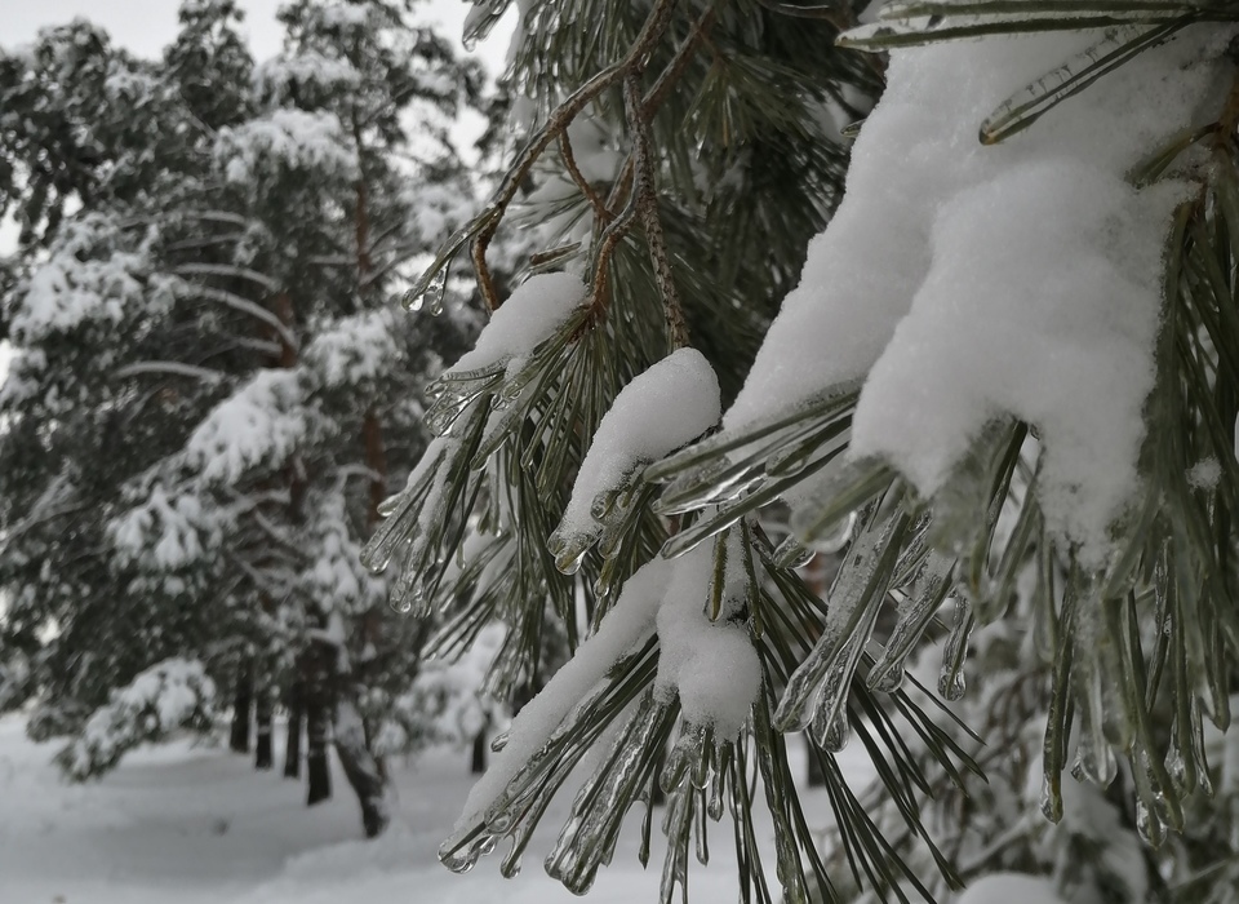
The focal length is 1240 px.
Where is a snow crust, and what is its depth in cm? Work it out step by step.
Location: (995, 270)
Edges: (902, 472), (1100, 34)
Size in pixels = √((1100 - 902)² + (472 - 34)²) = 481 px
Actual size ≈ 11.0 cm
Depth = focal length × actual size / size in pixels = 1240 × 11.0 / 481 = 28.4 cm
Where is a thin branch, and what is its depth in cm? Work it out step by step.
Location: (652, 215)
Edges: (629, 78), (678, 346)
Size in pixels = √((678 - 629)² + (346 - 78)²) = 272 px
Actual size ≈ 10.2 cm
Depth = focal length × actual size / size in pixels = 1240 × 10.2 / 272 = 46.5 cm
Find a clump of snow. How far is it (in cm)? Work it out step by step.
Location: (573, 681)
Edges: (457, 828), (671, 562)
Size in pixels = √((671 - 457)² + (828 - 562)²) = 341 px
Actual size ≈ 10.4 cm
Depth = focal length × actual size / size in pixels = 1240 × 10.4 / 341 = 37.8 cm
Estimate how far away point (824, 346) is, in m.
0.294
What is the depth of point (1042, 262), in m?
0.277
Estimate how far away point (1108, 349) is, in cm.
27.0
